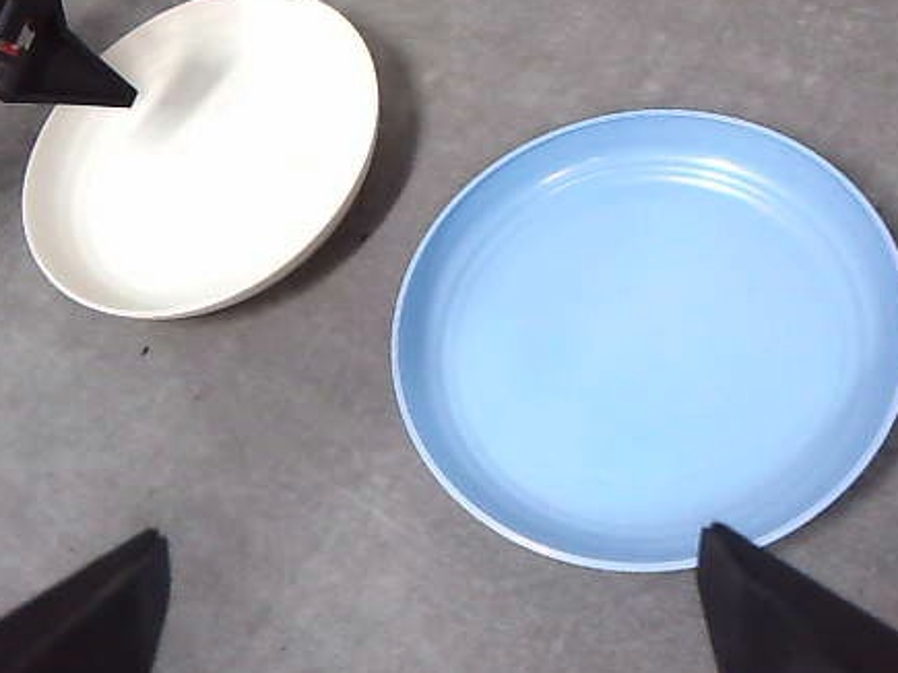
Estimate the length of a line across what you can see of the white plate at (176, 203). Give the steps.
Physical size ≈ 19.6 cm
Opposite edges: (67, 293), (343, 17)
Size in the image = √((343 - 67)² + (293 - 17)²) = 390 px
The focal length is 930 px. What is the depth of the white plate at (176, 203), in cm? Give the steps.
Depth = focal length × physical size / size in the image = 930 × 19.6 / 390 = 46.7 cm
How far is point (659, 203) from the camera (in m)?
0.405
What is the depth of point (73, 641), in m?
0.095
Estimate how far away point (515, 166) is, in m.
0.414
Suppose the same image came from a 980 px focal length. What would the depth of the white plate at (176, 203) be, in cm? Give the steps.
Depth = focal length × physical size / size in the image = 980 × 19.6 / 390 = 49.3 cm
